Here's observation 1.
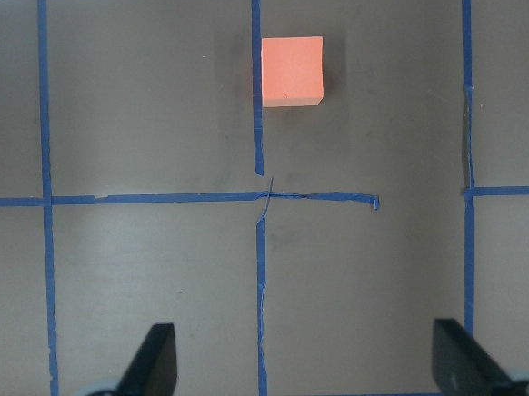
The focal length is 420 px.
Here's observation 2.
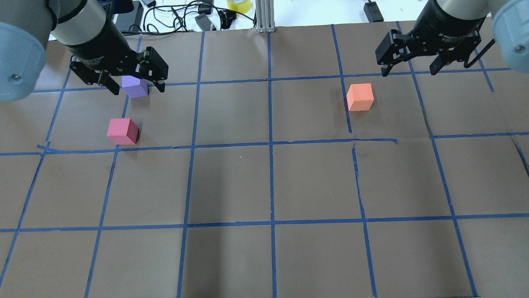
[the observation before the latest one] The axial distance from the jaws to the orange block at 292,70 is 276 mm.
